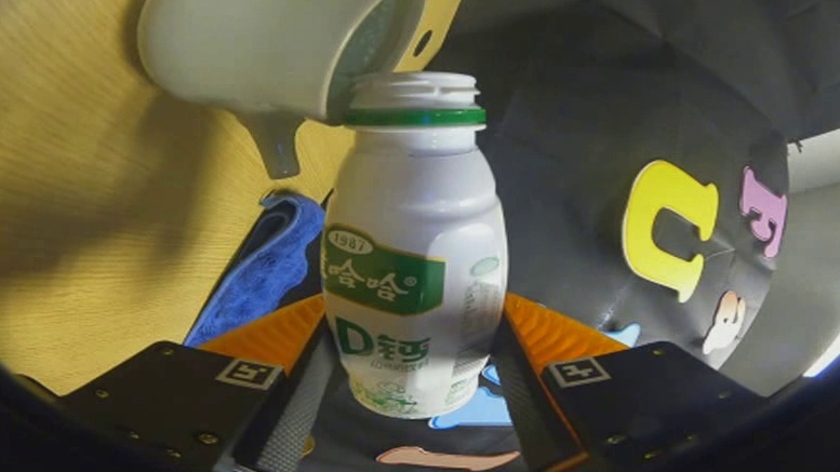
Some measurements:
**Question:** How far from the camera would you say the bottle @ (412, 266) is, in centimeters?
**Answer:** 8.2

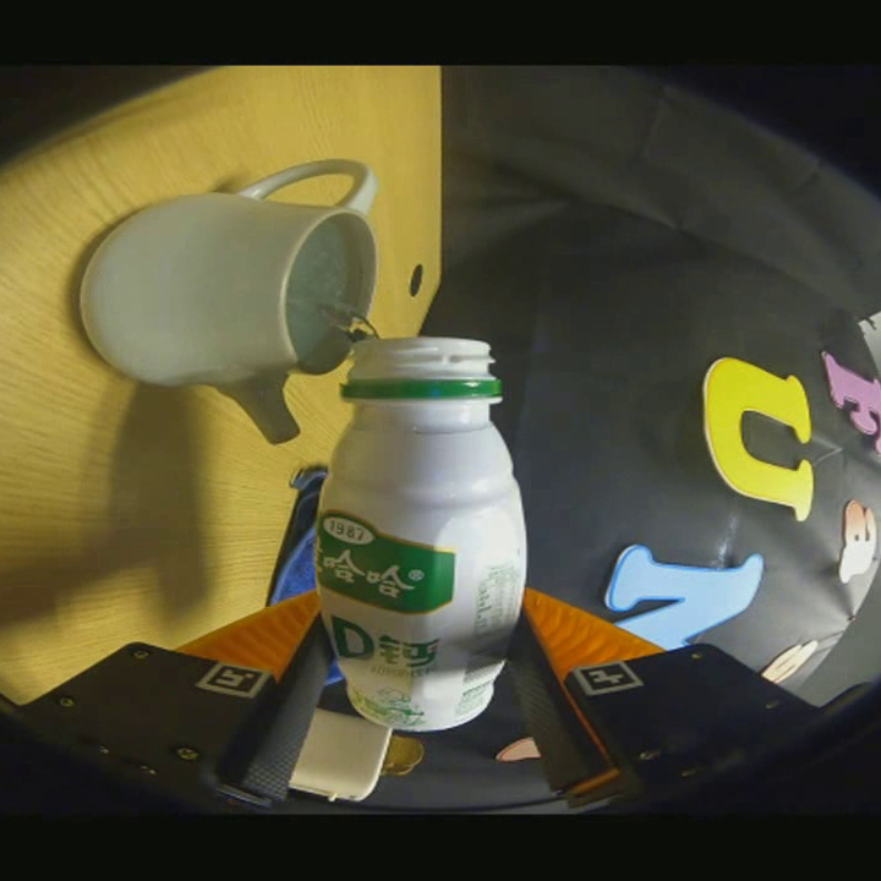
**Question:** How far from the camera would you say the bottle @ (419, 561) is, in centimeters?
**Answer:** 8.2

